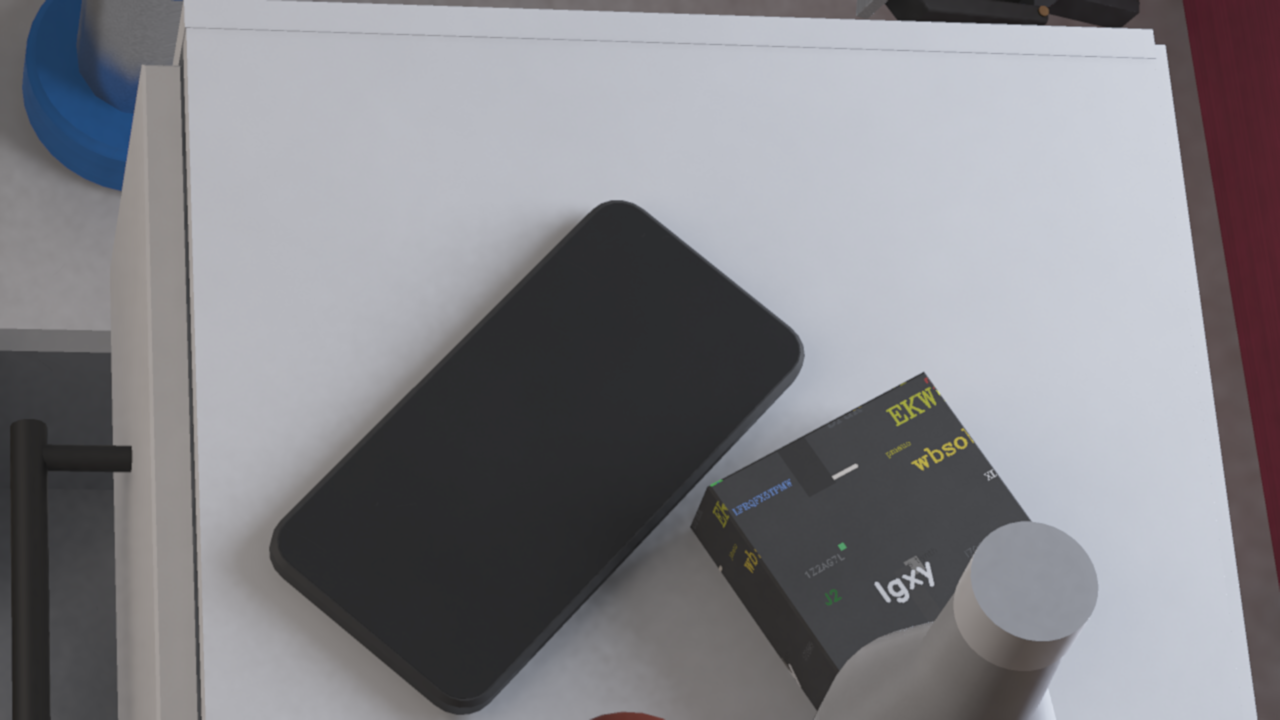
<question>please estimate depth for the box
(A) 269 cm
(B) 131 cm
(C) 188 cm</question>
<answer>B</answer>
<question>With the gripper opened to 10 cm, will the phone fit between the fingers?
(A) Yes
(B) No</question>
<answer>A</answer>
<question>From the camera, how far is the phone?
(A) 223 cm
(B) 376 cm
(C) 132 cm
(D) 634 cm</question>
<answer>C</answer>
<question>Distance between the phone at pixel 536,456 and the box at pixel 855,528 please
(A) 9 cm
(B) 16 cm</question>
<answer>A</answer>
